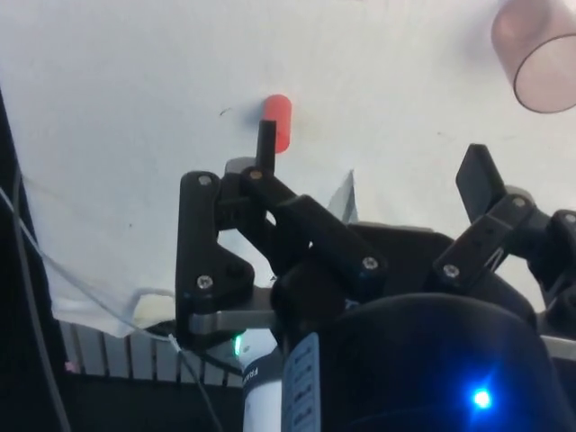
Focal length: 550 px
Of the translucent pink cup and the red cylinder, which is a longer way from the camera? the red cylinder
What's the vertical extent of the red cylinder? 6.3 cm
